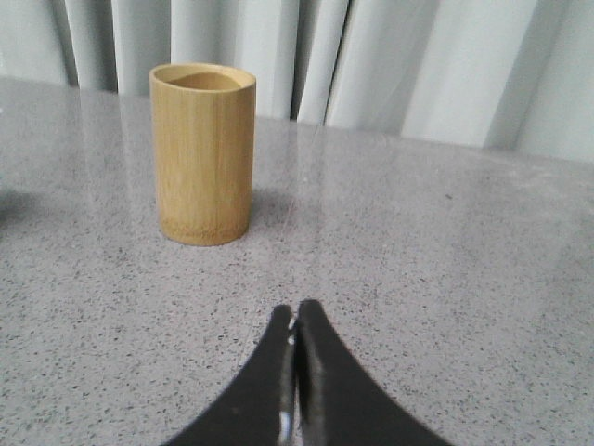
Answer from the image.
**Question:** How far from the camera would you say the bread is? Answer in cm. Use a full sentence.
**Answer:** I can't tell, because I don't see any bread.

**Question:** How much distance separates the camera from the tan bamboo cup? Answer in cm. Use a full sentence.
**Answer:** The distance from the camera to the tan bamboo cup is 33.6 centimetres.

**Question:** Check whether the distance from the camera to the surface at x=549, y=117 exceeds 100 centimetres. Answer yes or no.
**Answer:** no

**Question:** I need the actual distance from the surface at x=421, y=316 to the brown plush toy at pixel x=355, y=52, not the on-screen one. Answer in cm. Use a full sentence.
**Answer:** I can't see the brown plush toy here.

